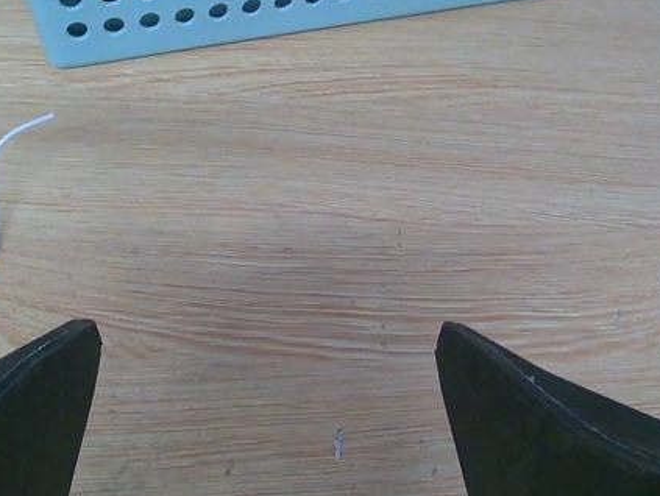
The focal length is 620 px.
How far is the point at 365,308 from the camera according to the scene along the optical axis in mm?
228

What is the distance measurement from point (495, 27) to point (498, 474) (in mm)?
267

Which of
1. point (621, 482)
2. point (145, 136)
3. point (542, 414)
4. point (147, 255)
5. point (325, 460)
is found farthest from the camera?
point (145, 136)

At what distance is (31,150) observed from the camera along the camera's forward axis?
237mm

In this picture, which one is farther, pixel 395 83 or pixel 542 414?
pixel 395 83

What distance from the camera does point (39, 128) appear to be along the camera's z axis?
24.3cm

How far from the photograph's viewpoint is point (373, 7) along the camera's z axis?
29.7cm

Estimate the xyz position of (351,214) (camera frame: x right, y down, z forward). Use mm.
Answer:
(8, -13, 248)

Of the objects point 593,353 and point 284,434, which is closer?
point 284,434

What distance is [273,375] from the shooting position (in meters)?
0.209

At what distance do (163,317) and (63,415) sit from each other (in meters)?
0.093

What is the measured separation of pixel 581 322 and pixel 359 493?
111mm

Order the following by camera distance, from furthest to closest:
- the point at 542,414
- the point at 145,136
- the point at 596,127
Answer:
the point at 596,127
the point at 145,136
the point at 542,414

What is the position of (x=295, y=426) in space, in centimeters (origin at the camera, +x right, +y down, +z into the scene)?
(-1.1, 5.9, 20.1)

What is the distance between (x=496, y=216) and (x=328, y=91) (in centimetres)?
9.3

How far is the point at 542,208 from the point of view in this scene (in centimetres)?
26.7

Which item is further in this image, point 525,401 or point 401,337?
point 401,337

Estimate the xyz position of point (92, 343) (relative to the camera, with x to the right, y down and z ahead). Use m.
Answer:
(-0.056, 0.023, 0.141)

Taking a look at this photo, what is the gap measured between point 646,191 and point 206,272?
0.650ft

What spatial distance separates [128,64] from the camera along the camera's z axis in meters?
0.269

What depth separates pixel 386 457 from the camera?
0.201 meters

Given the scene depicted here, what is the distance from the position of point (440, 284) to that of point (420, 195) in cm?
4.2

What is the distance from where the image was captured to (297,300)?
0.225 meters
